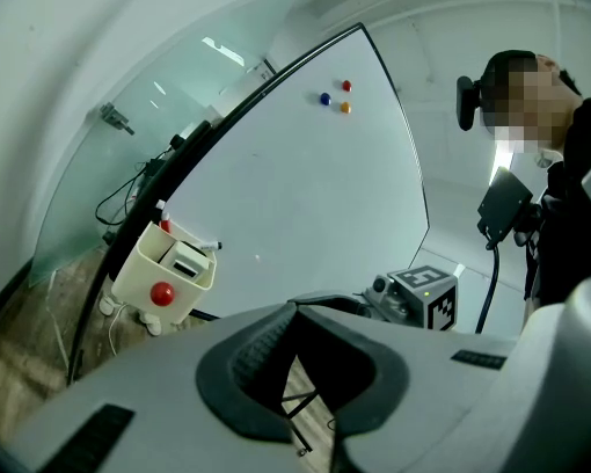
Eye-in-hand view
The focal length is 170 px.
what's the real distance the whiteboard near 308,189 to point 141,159 approx 1516 mm
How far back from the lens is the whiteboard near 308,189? Its depth is about 386 mm.
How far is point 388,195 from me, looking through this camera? It's about 588 mm away.
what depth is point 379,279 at It's roughly 206 mm from the lens.
